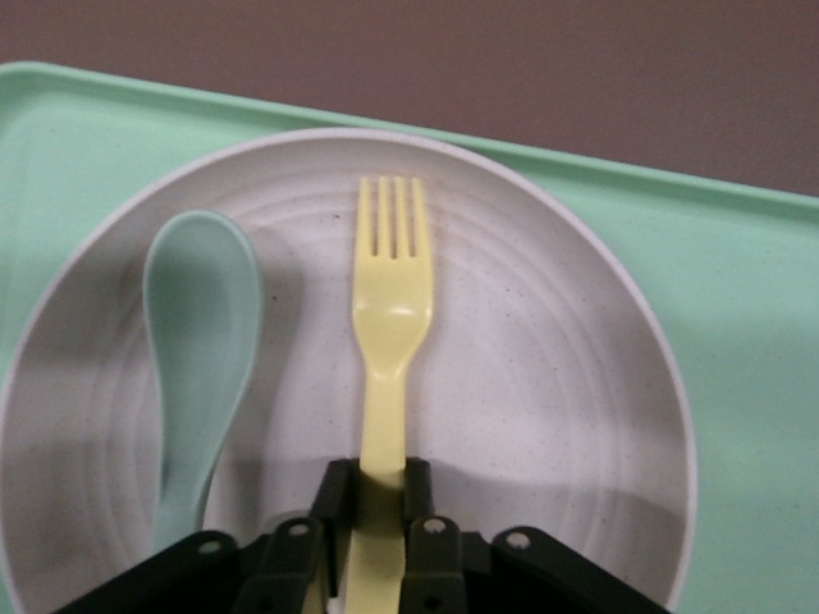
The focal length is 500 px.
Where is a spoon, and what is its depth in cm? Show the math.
Location: (202, 284)
Endpoints: (203, 210), (203, 519)
Span in pixels = 519 − 210 = 309 px
Actual span ≈ 9.6 cm
Distance from the camera = focal length × actual span ÷ span in pixels = 500 × 9.6 ÷ 309 = 15.5 cm
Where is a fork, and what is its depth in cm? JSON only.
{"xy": [393, 255], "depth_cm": 15.8}
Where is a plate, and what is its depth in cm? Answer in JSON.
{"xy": [550, 418], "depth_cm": 16.2}
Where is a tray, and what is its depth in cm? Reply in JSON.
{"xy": [721, 255], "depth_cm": 16.3}
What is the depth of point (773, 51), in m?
0.164
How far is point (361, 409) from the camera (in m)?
0.162
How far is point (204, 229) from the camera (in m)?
0.150
